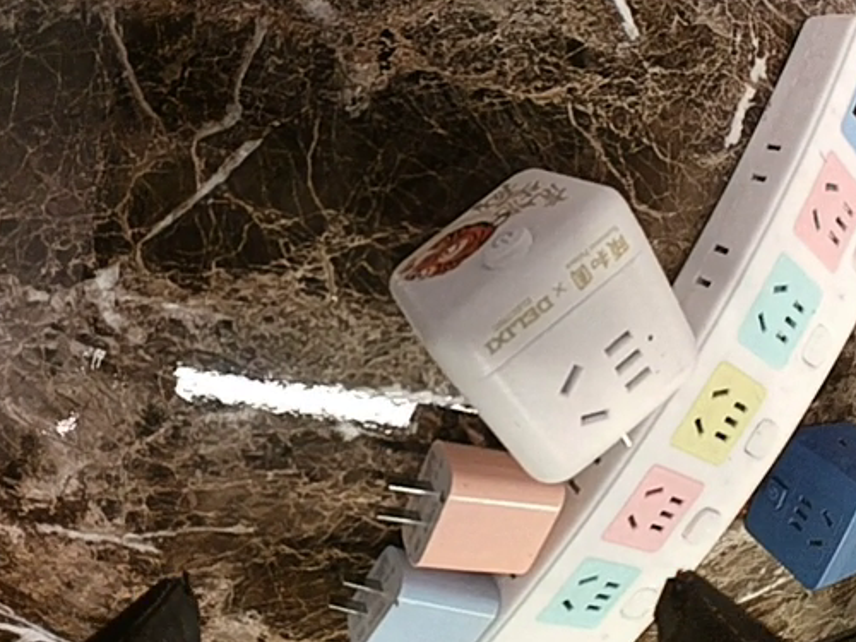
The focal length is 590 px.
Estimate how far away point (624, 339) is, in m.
0.132
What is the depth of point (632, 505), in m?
0.189
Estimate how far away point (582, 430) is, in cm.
13.8
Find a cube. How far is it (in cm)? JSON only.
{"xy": [826, 512], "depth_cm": 20.7}
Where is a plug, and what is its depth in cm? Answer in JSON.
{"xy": [476, 516], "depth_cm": 17.7}
